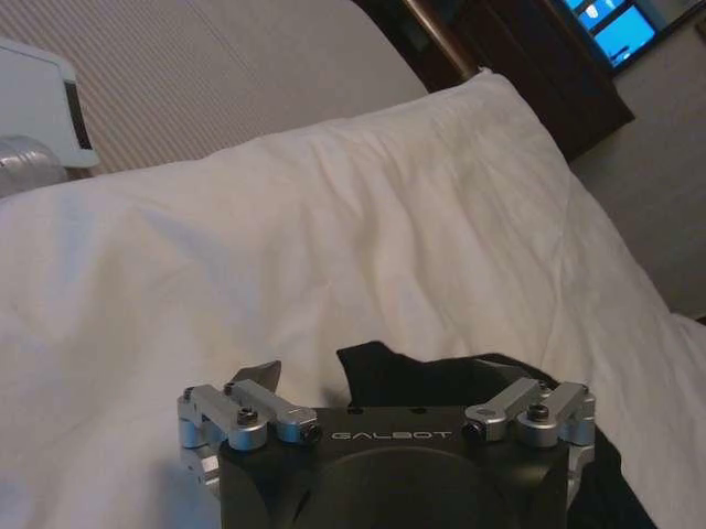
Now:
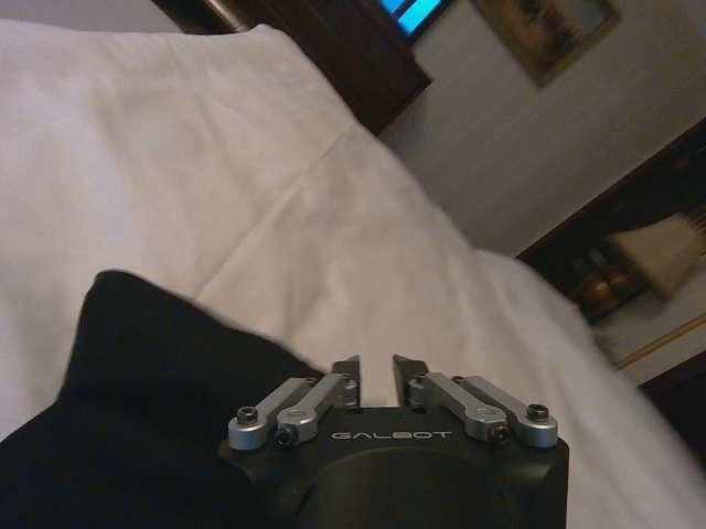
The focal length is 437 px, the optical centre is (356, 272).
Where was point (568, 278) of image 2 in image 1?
out of view
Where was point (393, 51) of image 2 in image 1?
[594, 85]
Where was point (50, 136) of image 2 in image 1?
[443, 224]
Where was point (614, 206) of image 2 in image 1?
out of view
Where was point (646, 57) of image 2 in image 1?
out of view
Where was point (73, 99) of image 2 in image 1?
[445, 189]
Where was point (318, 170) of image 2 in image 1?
[566, 235]
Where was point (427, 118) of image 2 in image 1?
[616, 155]
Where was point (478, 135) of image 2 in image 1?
[676, 178]
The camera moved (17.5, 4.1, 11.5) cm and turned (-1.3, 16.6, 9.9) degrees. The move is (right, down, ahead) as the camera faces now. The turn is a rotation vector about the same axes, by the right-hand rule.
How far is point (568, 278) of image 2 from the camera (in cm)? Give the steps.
Same point in image 1: out of view, so can't triangulate
Depth by eye ≈ 332.3 cm
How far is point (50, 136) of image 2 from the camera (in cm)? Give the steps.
Same point in image 1: (443, 224)
Lens distortion: small
With the camera's turn undone = (443, 224) rotated by (1.3, -16.6, -9.9) degrees = (306, 211)
Shift in x = 306 - 50 = 256 px
Pixels from centre = 306 - 356 = -50 px
Depth = (focal length · move right - pixels from centre · move ahead) / shift = (437 · 17.5 - (-50) · 11.5) / 256 = (7647.5 - (-575)) / 256 = 8222.5 / 256 = 32.1 cm
